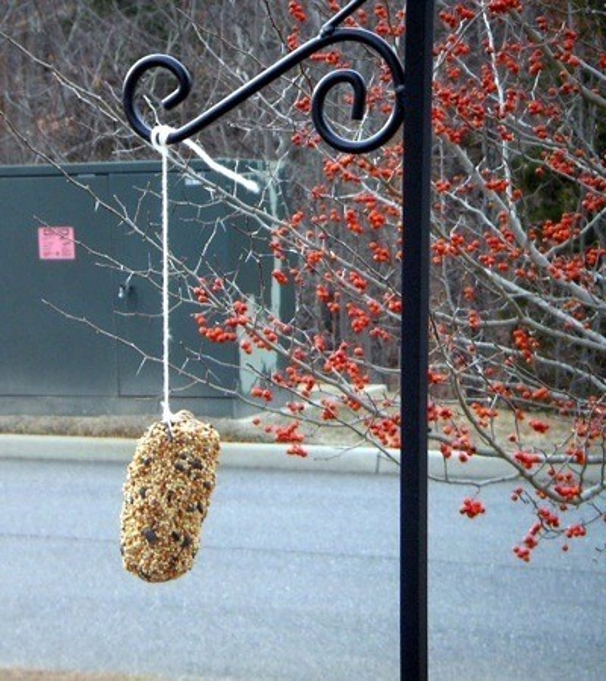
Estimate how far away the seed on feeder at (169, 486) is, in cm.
217.2
